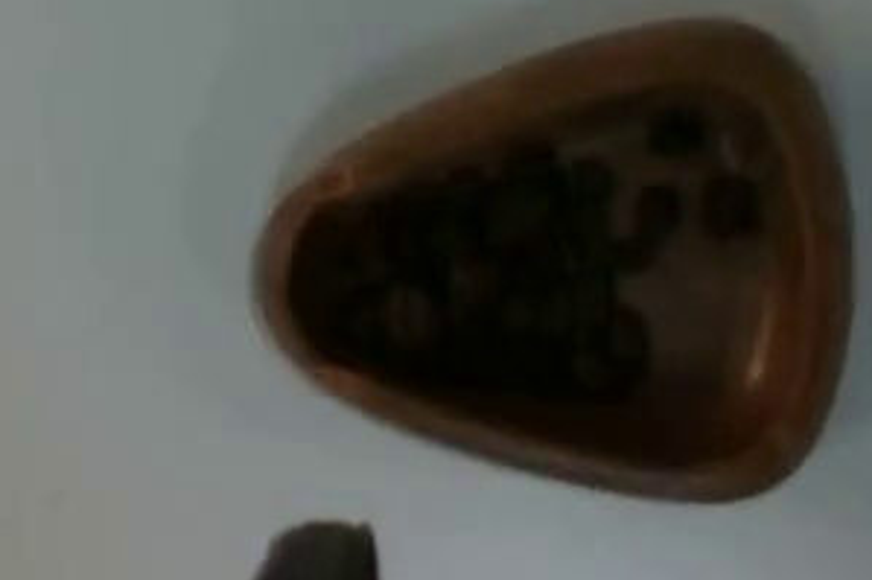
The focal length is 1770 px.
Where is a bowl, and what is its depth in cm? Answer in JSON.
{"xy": [433, 269], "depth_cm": 29.9}
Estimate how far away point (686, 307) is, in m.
0.298
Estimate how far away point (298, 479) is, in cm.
31.0
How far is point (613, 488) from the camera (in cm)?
28.8
